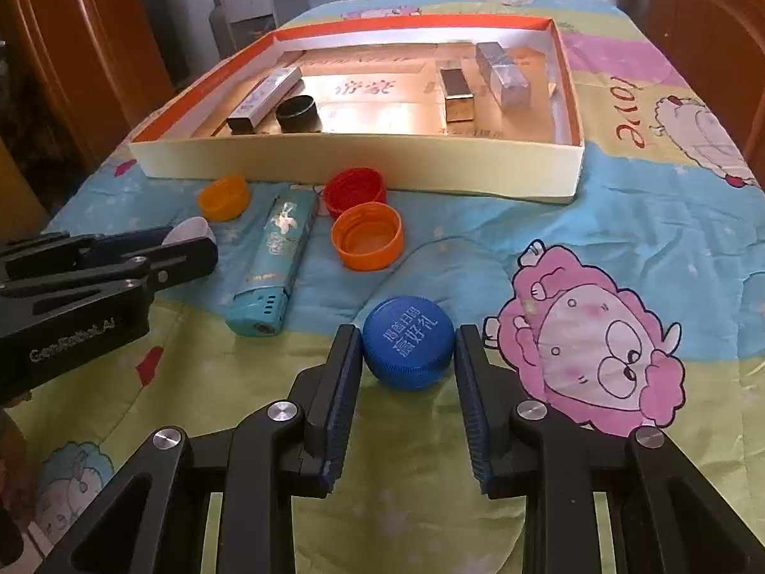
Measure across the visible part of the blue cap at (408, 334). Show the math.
Actual size ≈ 3.0 cm
Opposite edges: (408, 295), (408, 390)
Size in the image = 390 - 295 = 95 px
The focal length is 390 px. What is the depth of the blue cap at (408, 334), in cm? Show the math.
Depth = focal length × actual size / size in the image = 390 × 3.0 / 95 = 12.3 cm
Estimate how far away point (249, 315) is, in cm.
14.0
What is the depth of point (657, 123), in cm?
22.6
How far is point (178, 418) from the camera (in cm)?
12.1
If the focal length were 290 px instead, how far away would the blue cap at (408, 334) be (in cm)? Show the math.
Depth = focal length × actual size / size in the image = 290 × 3.0 / 95 = 9.2 cm
